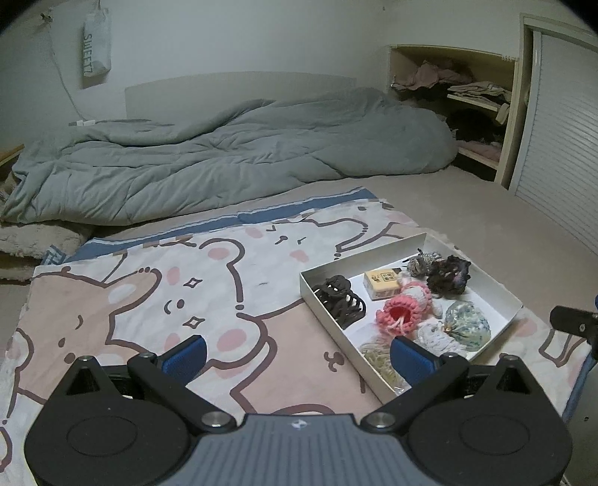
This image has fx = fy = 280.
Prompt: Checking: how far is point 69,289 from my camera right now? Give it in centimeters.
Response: Roughly 45.4 centimeters.

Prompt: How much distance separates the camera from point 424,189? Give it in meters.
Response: I'd estimate 0.922 meters.

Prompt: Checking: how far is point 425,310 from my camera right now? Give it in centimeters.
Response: Roughly 42.4 centimeters.

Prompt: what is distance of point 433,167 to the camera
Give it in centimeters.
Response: Roughly 105.8 centimeters.

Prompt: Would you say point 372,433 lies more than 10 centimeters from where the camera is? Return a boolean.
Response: false

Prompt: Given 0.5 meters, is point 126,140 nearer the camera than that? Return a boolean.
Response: false

